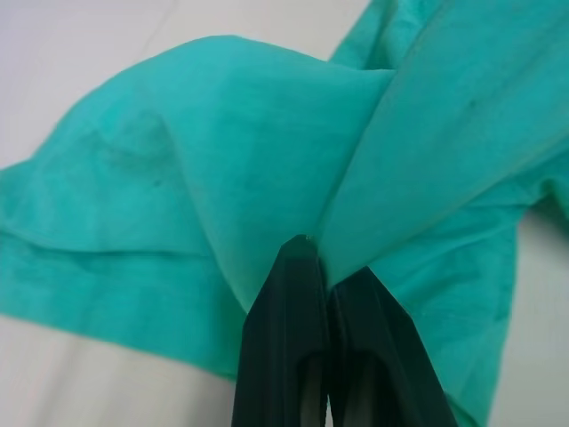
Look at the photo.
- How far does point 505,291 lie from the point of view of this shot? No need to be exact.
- Around 11 centimetres
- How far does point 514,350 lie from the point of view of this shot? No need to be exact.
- Around 11 centimetres
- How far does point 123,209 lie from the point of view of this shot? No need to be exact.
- Around 14 centimetres
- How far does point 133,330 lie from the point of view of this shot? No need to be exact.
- Around 13 centimetres
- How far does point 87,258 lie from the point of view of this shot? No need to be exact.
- Around 14 centimetres
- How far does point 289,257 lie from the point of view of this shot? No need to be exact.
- Around 8 centimetres
